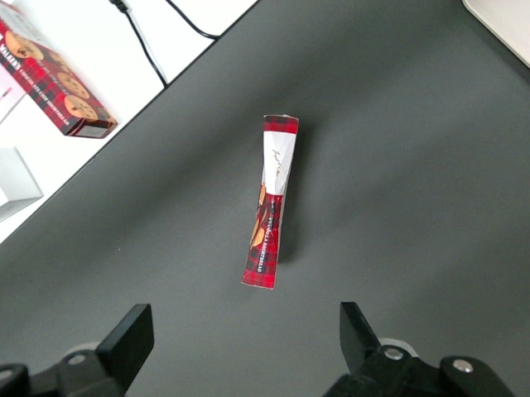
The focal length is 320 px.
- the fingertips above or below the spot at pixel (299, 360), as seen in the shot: above
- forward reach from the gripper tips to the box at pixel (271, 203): 21.9 cm
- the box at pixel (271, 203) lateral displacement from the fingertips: 1.8 cm to the right
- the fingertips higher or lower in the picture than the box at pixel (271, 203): lower
